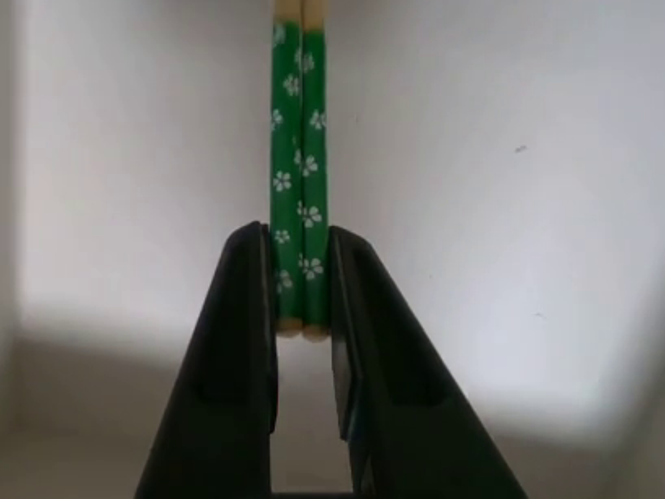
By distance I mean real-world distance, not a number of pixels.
What's the spatial distance between the spot at pixel x=189, y=303 and the spot at pixel x=85, y=153? No need to be exact. Answer: Close to 8 centimeters.
What's the spatial distance between the spot at pixel x=150, y=358 and the spot at pixel x=475, y=308? No need to be exact. Answer: Close to 16 centimeters.
What's the spatial distance between the spot at pixel x=382, y=199 and the spot at pixel x=116, y=101? No need to be exact. Answer: Close to 12 centimeters.
